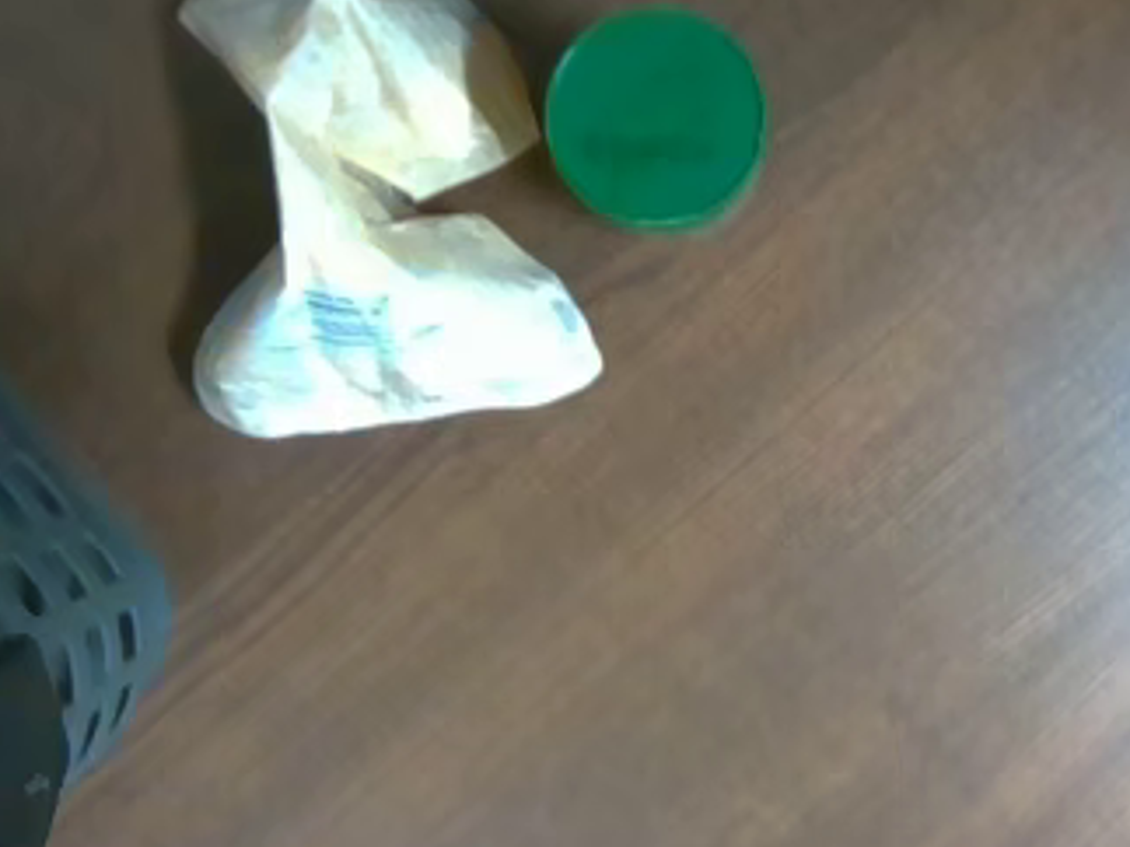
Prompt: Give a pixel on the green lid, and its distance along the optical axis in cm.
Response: 655,117, 34.0 cm

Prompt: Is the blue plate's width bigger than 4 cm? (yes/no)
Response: I'd need a view that shows the blue plate, and this one doesn't.

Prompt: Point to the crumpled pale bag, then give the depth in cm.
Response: 372,218, 37.1 cm

